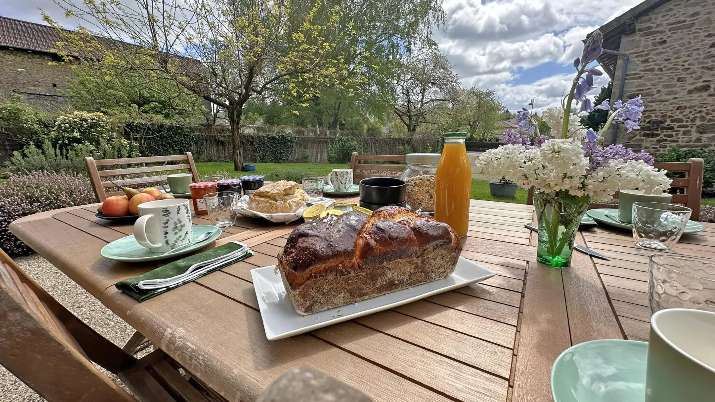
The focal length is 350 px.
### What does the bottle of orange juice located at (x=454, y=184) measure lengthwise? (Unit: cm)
I make the bottle of orange juice located at (x=454, y=184) about 22.3 cm.

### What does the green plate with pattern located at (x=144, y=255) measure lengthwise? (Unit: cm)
I make the green plate with pattern located at (x=144, y=255) about 22.7 cm.

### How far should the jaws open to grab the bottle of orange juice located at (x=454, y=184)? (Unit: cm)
I'd estimate 7.4 cm.

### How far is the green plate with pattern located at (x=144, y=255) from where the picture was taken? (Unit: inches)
It's roughly 25.2 in from the lens.

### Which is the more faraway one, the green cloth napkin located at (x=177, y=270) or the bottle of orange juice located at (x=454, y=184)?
My answer is the bottle of orange juice.

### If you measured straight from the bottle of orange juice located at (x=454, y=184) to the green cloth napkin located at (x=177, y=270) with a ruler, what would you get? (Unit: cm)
About 54.8 cm.

